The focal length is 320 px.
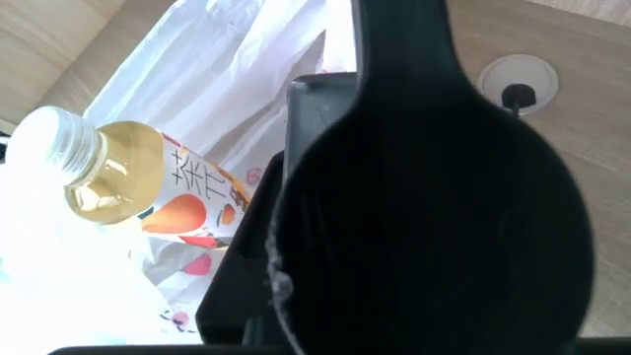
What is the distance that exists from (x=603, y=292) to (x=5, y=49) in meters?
0.751

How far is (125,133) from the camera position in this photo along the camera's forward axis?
0.641 ft

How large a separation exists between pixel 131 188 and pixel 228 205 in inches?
2.96

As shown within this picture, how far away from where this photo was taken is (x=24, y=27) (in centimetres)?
47.4

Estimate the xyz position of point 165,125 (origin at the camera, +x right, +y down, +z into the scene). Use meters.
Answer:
(-0.152, -0.049, 0.322)

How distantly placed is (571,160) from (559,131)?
0.027 m

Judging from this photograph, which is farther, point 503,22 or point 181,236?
point 503,22

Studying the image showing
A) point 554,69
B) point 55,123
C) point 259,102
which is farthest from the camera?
point 259,102

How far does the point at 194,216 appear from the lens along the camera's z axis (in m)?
0.226

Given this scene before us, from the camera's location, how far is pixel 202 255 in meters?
0.305

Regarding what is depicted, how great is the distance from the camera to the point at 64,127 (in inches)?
6.56

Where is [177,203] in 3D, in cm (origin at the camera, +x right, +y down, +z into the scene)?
(-9.1, 1.9, 21.1)

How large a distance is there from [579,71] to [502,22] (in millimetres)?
86

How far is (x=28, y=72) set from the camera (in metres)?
0.503

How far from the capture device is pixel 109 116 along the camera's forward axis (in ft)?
0.947

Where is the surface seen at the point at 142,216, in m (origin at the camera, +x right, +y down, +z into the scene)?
(-0.109, 0.026, 0.200)

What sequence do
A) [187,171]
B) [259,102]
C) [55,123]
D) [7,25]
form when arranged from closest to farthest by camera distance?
[55,123] → [187,171] → [259,102] → [7,25]

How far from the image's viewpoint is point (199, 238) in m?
0.254

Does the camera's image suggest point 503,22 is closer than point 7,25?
Yes

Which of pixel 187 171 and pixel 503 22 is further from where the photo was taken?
pixel 503 22

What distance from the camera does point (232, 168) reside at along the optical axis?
34.3cm

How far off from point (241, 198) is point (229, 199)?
0.80 inches

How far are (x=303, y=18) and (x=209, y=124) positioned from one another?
5.82 inches
